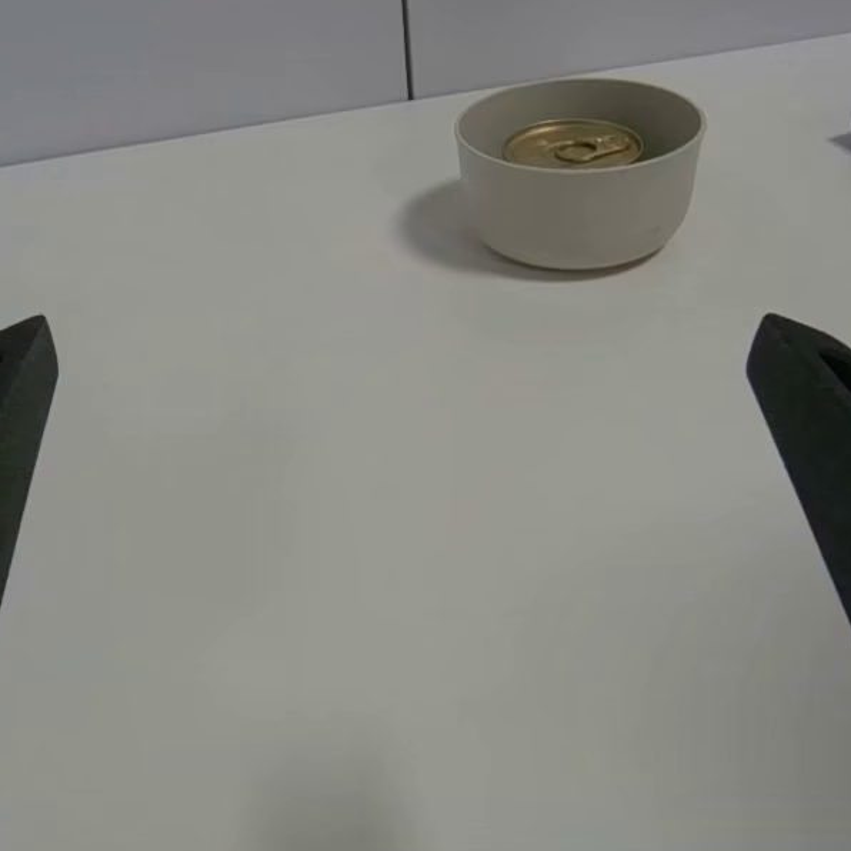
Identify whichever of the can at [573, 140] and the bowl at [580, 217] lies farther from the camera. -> the can
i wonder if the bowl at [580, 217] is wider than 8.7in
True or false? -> false
